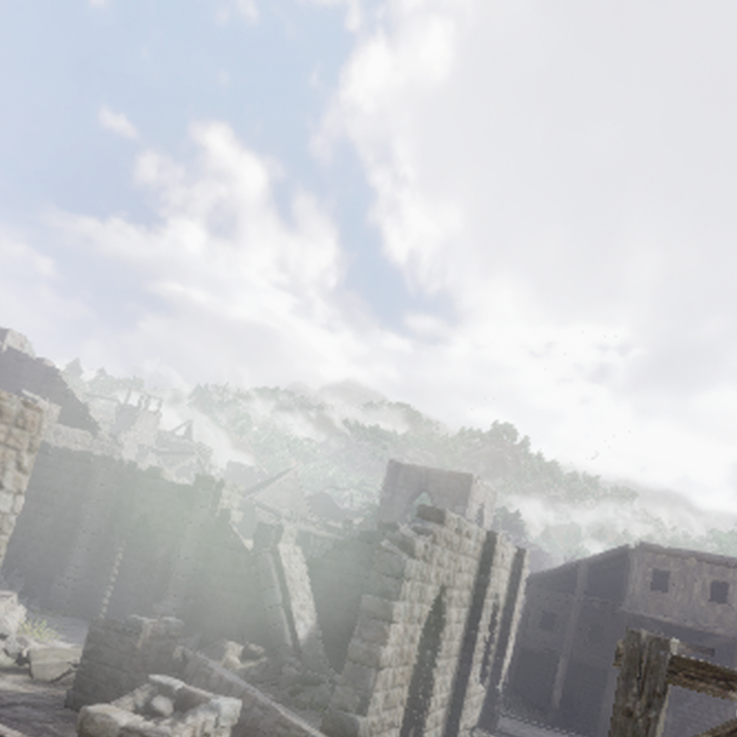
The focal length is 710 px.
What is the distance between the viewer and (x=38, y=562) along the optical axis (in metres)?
27.4

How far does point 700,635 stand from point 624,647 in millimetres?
30835

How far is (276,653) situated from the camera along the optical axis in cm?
2207

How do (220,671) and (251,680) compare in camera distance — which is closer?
(220,671)

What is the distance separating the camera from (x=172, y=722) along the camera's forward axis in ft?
27.7

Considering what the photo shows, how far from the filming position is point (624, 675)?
4405 mm

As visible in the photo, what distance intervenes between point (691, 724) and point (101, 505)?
2644 cm

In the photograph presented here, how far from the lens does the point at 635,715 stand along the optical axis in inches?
169

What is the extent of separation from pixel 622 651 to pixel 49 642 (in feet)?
65.3

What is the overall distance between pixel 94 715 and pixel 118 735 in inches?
16.2

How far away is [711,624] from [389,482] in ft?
73.2

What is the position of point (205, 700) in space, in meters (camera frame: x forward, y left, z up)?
(8.79, 2.11, -4.35)

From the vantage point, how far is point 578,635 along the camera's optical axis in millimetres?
34245

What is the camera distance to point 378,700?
1420 cm

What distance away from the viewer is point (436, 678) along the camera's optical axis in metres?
18.1

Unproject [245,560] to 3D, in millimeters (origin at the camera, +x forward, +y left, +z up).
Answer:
(24219, 4275, -6860)

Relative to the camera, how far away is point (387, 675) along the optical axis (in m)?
14.5

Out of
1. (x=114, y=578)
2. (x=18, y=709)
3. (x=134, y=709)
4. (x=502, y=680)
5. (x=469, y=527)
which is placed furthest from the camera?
(x=114, y=578)

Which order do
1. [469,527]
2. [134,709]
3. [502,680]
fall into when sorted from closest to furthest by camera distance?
[134,709]
[469,527]
[502,680]

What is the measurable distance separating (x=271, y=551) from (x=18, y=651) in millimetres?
8812

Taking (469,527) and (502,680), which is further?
(502,680)

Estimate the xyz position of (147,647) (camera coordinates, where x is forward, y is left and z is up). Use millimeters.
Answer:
(14088, 4523, -5805)

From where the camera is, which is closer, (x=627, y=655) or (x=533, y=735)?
(x=627, y=655)
